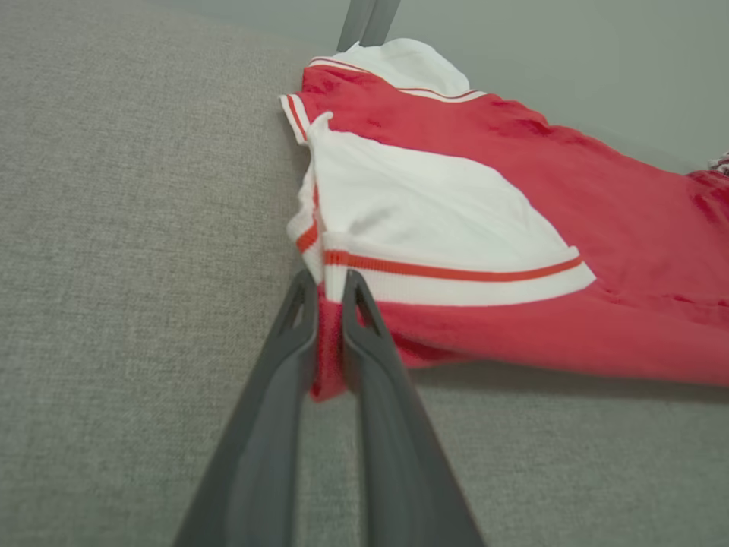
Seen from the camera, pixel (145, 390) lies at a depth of 11 cm.
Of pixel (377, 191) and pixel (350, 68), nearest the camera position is pixel (377, 191).
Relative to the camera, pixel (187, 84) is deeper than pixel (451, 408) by 6 cm.
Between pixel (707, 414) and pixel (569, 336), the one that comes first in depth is pixel (569, 336).
